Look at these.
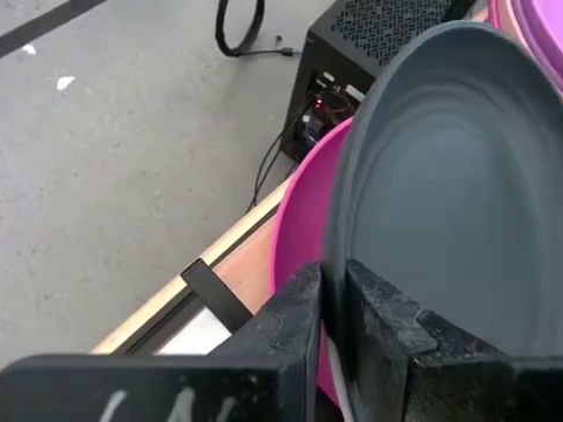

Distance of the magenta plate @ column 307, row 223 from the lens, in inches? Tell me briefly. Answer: The camera is 7.9 inches from the magenta plate @ column 307, row 223.
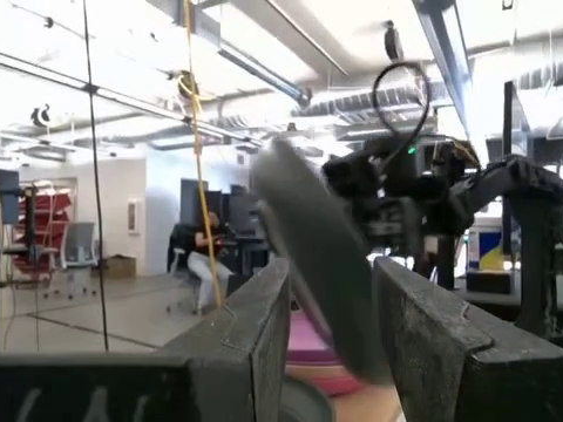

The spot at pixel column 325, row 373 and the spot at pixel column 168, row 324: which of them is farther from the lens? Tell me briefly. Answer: The spot at pixel column 168, row 324 is the farther one.
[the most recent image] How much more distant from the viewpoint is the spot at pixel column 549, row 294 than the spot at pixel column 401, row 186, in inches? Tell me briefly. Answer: It's 5.9 inches farther away.
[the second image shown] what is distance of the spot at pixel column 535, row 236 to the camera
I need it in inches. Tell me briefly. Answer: The camera is 23.9 inches from the spot at pixel column 535, row 236.
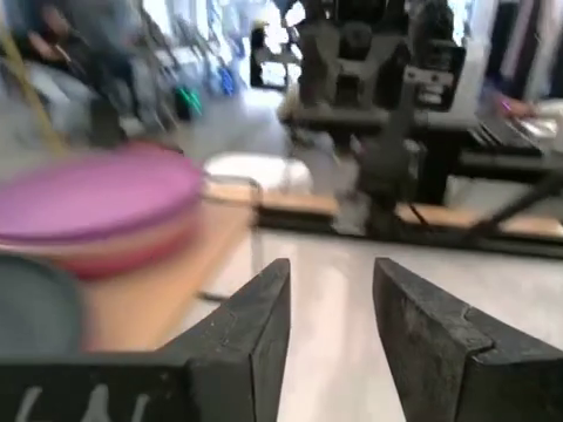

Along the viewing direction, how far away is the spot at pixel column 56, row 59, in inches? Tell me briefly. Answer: Its depth is about 147.0 inches.
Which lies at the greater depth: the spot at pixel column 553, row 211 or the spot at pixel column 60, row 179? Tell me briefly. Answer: The spot at pixel column 553, row 211, I'd say.
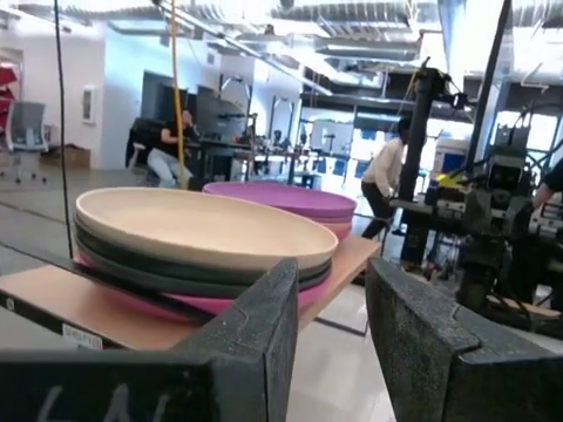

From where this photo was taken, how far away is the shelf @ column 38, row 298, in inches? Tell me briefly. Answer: Approximately 9.9 inches.
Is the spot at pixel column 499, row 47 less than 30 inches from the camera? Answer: no
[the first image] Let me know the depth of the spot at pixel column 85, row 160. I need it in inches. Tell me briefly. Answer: Somewhere near 47.8 inches.
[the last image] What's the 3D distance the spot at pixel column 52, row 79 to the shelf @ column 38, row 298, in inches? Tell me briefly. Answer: Around 257.7 inches.
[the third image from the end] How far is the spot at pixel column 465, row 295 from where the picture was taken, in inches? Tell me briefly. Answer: Roughly 39.2 inches.
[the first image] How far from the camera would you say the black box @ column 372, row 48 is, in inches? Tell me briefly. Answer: It's 33.8 inches away.
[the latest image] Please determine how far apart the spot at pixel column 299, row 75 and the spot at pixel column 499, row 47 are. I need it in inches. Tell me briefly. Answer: Around 171.1 inches, point to point.
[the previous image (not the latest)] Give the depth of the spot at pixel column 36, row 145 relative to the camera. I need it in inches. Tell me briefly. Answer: The spot at pixel column 36, row 145 sits about 148.7 inches away.
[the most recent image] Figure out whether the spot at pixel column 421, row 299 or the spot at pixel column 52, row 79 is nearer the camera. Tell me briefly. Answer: That's the spot at pixel column 421, row 299.
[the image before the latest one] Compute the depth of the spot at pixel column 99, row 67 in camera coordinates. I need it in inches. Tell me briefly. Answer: Estimated at 149.7 inches.
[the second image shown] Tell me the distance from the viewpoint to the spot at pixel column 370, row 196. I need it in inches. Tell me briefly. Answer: Estimated at 16.3 inches.
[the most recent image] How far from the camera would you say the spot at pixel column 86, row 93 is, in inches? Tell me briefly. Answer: It's about 224.0 inches away.
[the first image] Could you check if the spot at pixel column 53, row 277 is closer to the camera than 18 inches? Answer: no
